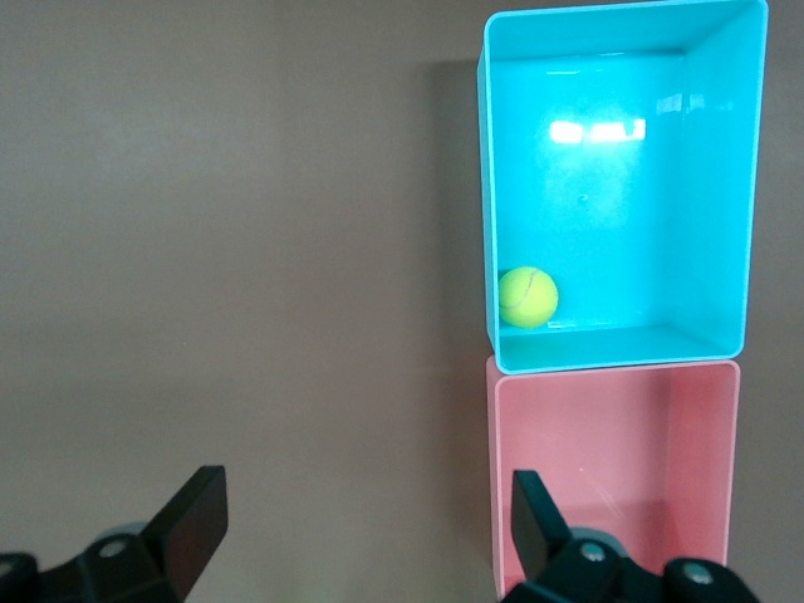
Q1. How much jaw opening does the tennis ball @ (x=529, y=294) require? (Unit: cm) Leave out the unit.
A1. 6

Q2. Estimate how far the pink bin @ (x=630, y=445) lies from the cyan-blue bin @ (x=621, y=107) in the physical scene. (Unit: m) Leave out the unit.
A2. 0.40

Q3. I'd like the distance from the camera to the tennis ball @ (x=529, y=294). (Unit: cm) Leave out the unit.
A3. 50

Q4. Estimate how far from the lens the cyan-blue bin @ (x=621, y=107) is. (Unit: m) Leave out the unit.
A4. 0.52

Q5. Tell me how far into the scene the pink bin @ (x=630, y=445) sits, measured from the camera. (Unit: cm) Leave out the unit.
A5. 60

